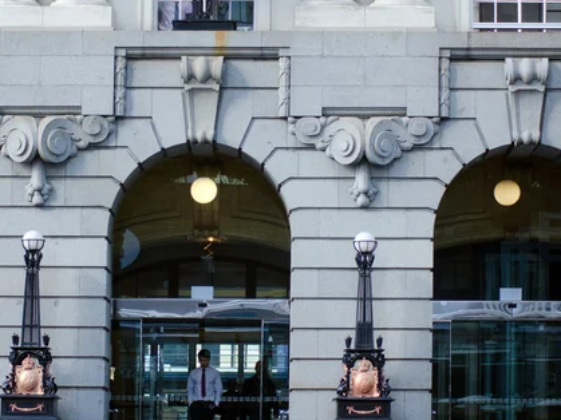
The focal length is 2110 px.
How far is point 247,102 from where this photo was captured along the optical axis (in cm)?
3492

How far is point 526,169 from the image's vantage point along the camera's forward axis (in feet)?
121

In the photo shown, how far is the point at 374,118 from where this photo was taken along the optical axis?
3479 centimetres

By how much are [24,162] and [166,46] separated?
3.03 m

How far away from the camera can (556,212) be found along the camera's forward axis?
3690cm

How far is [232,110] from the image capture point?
114 feet

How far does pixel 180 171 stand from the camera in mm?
36654

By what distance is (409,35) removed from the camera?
34821 millimetres

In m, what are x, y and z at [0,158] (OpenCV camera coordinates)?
(-4.64, -0.85, 34.90)

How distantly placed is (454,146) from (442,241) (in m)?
2.26

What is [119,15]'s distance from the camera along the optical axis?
35616 millimetres

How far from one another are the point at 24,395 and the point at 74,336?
1519mm

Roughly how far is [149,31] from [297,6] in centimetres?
253

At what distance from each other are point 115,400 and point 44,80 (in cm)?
560

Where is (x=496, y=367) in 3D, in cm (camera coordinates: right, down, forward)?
(373, 273, 3667)

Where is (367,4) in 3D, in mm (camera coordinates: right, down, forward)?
(1468, -3467, 35616)

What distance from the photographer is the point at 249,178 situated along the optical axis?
36.5 m

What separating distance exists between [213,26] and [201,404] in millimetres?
6491
